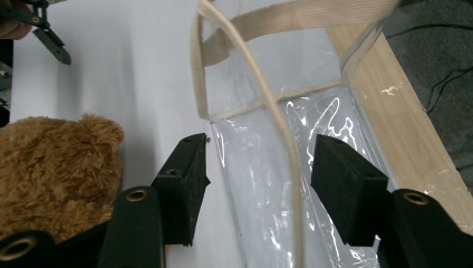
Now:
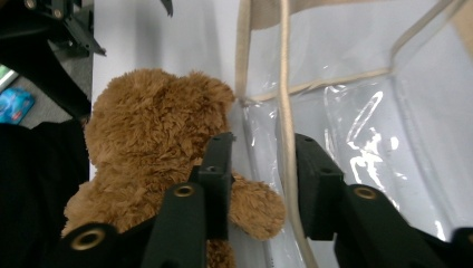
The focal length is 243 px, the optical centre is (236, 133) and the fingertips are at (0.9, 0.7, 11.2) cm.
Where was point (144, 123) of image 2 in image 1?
[10, 175]
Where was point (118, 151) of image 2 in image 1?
out of view
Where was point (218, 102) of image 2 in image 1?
[101, 143]
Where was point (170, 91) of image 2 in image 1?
[43, 141]
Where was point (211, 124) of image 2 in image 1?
[88, 166]
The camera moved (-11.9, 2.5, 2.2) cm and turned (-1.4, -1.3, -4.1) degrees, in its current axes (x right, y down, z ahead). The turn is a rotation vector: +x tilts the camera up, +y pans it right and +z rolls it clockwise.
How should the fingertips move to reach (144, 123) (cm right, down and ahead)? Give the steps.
In image 1: (10, 175)
Lens distortion: small
With the camera's turn undone = (10, 175) rotated by (1.4, 1.3, 4.1) degrees = (19, 152)
Parallax in x = 19 − 144 = -125 px
Pixels from centre = 19 − 236 = -217 px
Depth = (focal length × move right − pixels from centre × move ahead) ÷ parallax = (243 × (-11.9) − (-217) × 2.2) ÷ (-125) = (-2891.7 − (-477.4)) ÷ (-125) = -2414.3 ÷ (-125) = 19.3 cm
Right of the camera = (x − centre x) × depth ÷ focal length = (144 − 236) × 19.3 ÷ 243 = -7.3 cm
Down from the camera = (y − centre y) × depth ÷ focal length = (123 − 133) × 19.3 ÷ 243 = -0.8 cm
Offset = (right, down, depth) − fingertips = (-7.3, -0.8, 19.3) − (0.9, 0.7, 11.2) = (-8.2, -1.5, 8.1) cm
Would closing now pinch that exact spot? no
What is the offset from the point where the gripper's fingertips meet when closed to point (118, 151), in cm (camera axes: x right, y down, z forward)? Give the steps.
In image 1: out of view, so can't triangulate
Depth ≈ 18.8 cm
Right of the camera = (x − centre x) × depth ÷ focal length = (118 − 236) × 18.8 ÷ 243 = -9.1 cm
Down from the camera = (y − centre y) × depth ÷ focal length = (151 − 133) × 18.8 ÷ 243 = 1.4 cm
Offset = (right, down, depth) − fingertips = (-9.1, 1.4, 18.8) − (0.9, 0.7, 11.2) = (-10.0, 0.7, 7.6) cm
Would closing now pinch that exact spot? no
